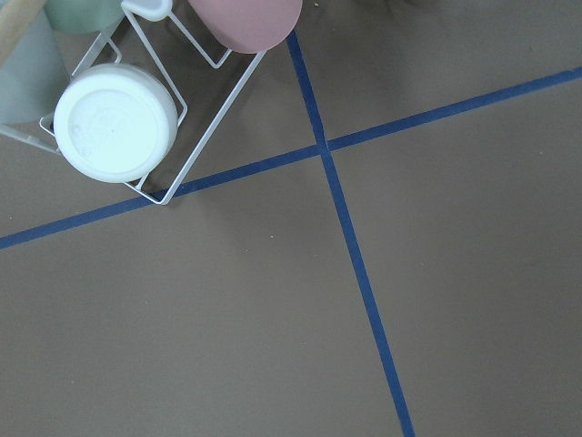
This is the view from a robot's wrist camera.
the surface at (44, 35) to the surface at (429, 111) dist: 30 cm
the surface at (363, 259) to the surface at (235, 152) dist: 15 cm
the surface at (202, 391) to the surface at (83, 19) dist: 31 cm
